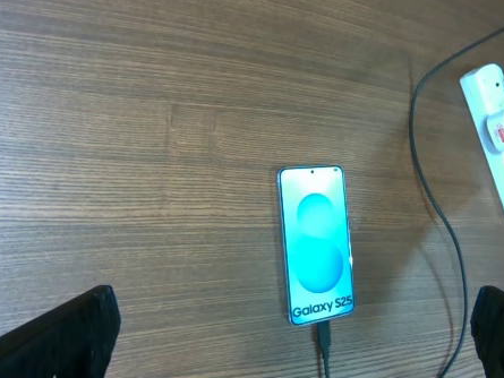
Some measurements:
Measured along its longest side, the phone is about 0.15m.
